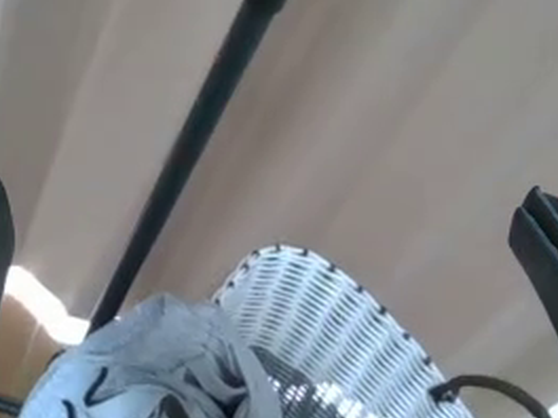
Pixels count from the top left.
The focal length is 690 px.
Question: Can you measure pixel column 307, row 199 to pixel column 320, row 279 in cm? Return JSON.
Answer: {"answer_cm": 16.5}

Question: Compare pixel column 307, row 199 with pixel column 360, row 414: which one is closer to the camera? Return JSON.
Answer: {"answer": "pixel column 360, row 414"}

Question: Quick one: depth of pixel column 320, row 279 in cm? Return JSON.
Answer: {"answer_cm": 70.9}

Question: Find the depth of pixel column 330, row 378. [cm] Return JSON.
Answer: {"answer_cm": 75.1}

